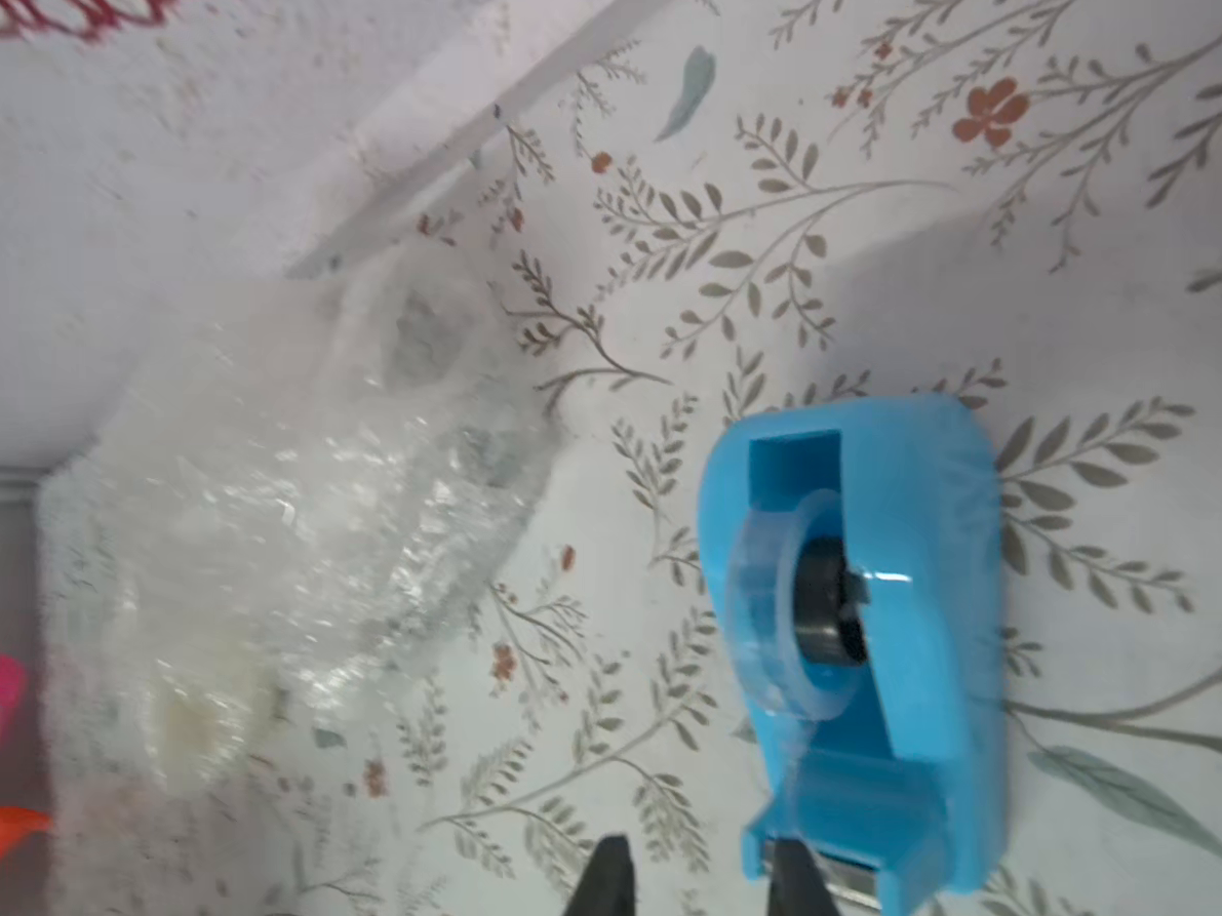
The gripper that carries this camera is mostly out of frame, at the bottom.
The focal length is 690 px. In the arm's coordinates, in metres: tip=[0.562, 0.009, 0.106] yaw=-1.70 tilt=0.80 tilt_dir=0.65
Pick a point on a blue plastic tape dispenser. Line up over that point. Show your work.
Blue plastic tape dispenser: at (848, 495)
Where the gripper would land: (878, 765)
Gap right in the picture ≈ 0.003 m
Gap up in the picture ≈ 0.052 m
Picture right, in the arm's axes = (cos(yaw), sin(yaw)) = (cos(-1.70), sin(-1.70)) = (-0.129, -0.992)
Picture up, in the arm's axes = (-sin(yaw), cos(yaw)) = (0.992, -0.129)
Move = gap right × picture right + gap up × picture up = 0.003 × (-0.129, -0.992) + 0.052 × (0.992, -0.129) = (0.051, -0.010) m
New position = tip + move = (0.562, 0.009) + (0.051, -0.010) = (0.613, -0.001) m
Distance to move = √(0.051² + (-0.010)²) = 0.052 m
Lined up before moving (within 0.02 m)? 0.052 ≥ 0.02, so no
